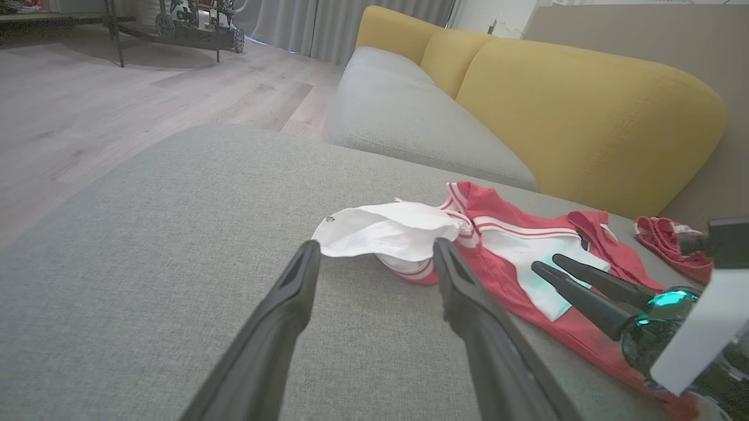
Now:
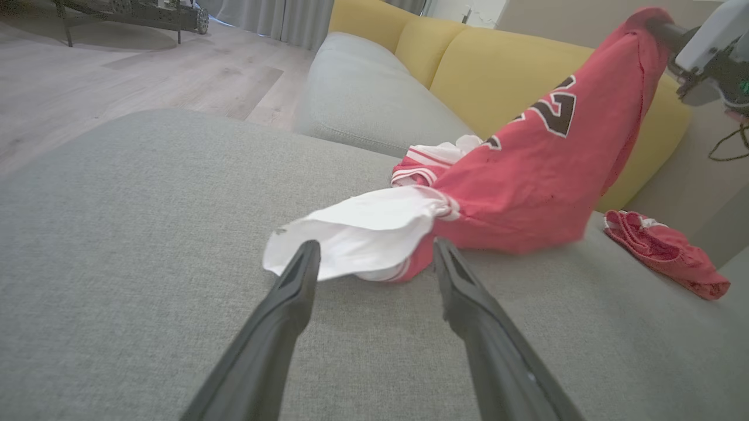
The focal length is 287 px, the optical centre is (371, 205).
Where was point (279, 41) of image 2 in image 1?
[309, 57]
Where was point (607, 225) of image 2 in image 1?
[638, 232]
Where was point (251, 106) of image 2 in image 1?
[284, 119]
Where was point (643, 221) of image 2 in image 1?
[676, 227]
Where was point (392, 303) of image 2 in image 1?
[428, 294]
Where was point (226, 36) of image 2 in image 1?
[260, 54]
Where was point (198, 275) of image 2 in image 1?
[262, 264]
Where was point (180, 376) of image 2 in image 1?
hidden
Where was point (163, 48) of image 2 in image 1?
[204, 66]
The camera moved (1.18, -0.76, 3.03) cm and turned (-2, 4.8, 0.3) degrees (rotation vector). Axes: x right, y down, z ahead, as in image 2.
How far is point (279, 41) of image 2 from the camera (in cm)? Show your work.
In image 1: (309, 57)
Lens distortion: small
Corrected for the turn = (309, 57) rotated by (2, -4.8, -0.3) degrees = (281, 41)
Shift in x = 281 - 279 = 2 px, too small to triangulate
Estimated depth ≈ 278.4 cm
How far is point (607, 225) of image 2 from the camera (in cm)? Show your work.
In image 1: (638, 232)
Lens distortion: too large to triangulate
Estimated depth ≈ 46.2 cm
